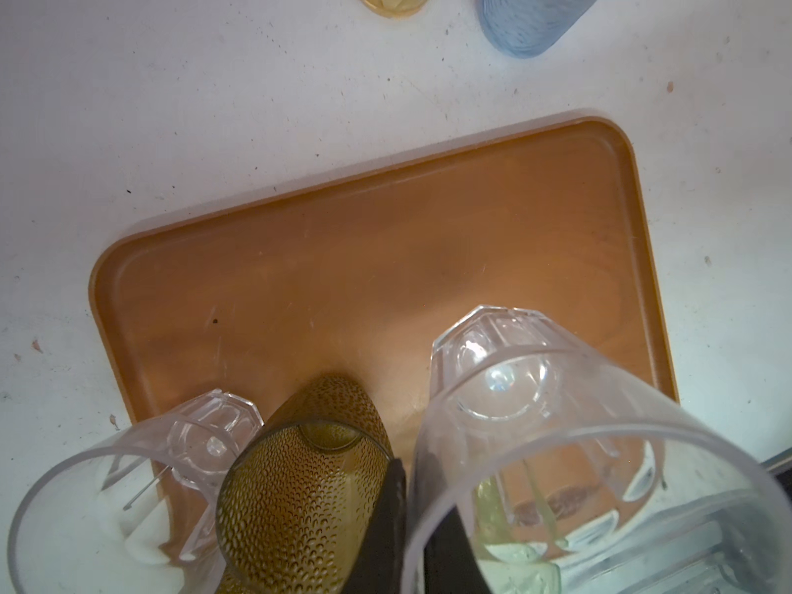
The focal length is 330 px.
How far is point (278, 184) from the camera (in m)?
0.226
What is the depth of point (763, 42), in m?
0.276
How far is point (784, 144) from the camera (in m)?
0.285
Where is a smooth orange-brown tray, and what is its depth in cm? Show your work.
Position in the image: (259, 295)
Opposite edges: (117, 376), (650, 254)
Span in pixels = √((650 - 117)² + (376 - 254)²) = 547 px
True span ≈ 38.3 cm
Depth = focal length × true span / span in pixels = 330 × 38.3 / 547 = 23.1 cm
